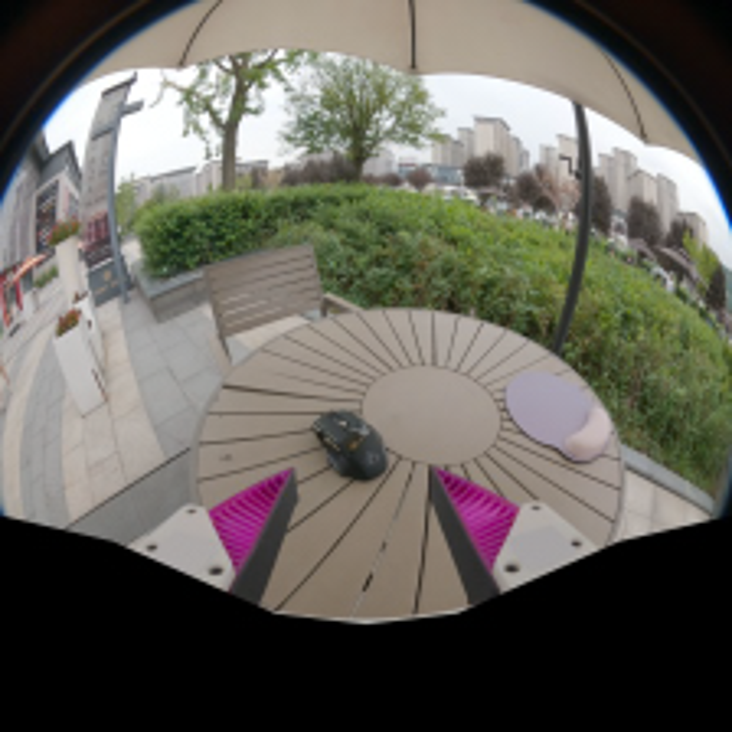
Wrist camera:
Query: How far away from the viewer does the point at column 148, row 410 sit? A rough figure will do. Say it as you would aloud.
Result: One hundred forty-six centimetres
Query: Is the point at column 367, row 547 nearer the camera than the point at column 165, row 436, or is it the reverse?
Result: The point at column 367, row 547
Query: How far does the point at column 174, row 387 lie from the point of view of this shot? A rough figure will do. Say it as you would aloud.
Result: One hundred sixty-seven centimetres
Query: Need the closer of the point at column 341, row 553 and the point at column 174, row 305 to the camera.
Result: The point at column 341, row 553
Query: how far apart the point at column 341, row 553 and the point at column 132, row 315
A rough figure will do. Say it as you would aloud.
Result: Three hundred ninety-five centimetres
Query: Distance of the point at column 132, row 315 from the lens? A rough figure will do. Say it as you would aloud.
Result: Two hundred seventy centimetres
Query: How far are the point at column 148, row 410 and the point at column 367, row 547 from each other? A rough figure will do. Say it as you would aloud.
Result: One hundred eighty-seven centimetres
Query: How far is it from the point at column 174, row 305 over to the point at column 174, row 387? A rough figure will do. Say it as you would aloud.
Result: One hundred thirty-eight centimetres
